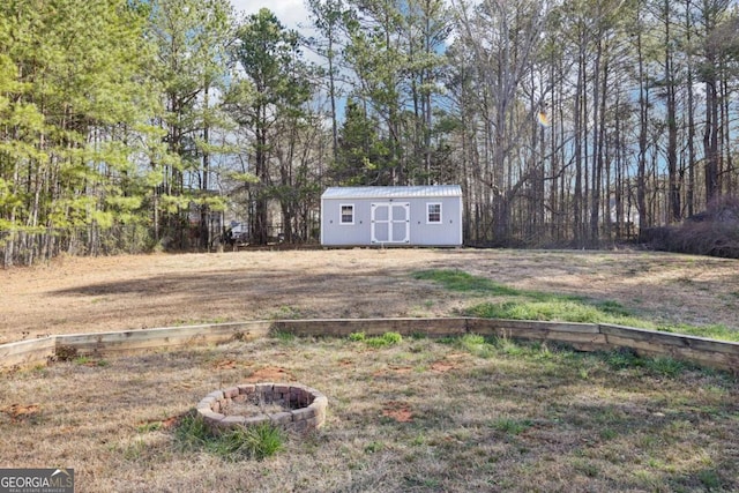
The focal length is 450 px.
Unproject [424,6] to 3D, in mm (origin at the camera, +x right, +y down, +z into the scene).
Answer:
(2710, -11868, 22312)

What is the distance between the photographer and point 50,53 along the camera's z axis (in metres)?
10.1

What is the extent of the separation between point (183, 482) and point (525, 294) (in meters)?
5.05

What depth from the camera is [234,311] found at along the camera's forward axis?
5.40 metres

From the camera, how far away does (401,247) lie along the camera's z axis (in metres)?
17.2

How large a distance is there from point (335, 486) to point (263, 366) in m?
1.85

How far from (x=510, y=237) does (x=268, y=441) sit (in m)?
18.1

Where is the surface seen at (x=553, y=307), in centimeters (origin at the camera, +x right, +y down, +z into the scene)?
(206, 68, 505)

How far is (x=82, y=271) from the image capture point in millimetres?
10180

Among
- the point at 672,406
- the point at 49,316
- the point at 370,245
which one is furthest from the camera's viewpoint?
the point at 370,245

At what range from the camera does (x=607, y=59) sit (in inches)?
800

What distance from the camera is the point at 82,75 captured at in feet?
36.6

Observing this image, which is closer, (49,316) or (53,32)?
(49,316)

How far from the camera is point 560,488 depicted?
6.15ft

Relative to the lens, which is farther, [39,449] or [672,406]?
[672,406]

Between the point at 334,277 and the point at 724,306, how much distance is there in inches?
225

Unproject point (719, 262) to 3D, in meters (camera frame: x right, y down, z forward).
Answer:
(7.70, 0.36, 9.92)

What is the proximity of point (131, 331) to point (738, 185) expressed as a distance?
76.5 feet

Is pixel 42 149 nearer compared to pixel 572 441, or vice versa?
pixel 572 441

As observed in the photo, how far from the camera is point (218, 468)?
2086 millimetres

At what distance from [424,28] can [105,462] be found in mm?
24051

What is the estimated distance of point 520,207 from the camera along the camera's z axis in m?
22.1

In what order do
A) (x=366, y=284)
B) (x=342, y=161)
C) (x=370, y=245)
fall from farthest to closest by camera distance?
(x=342, y=161), (x=370, y=245), (x=366, y=284)
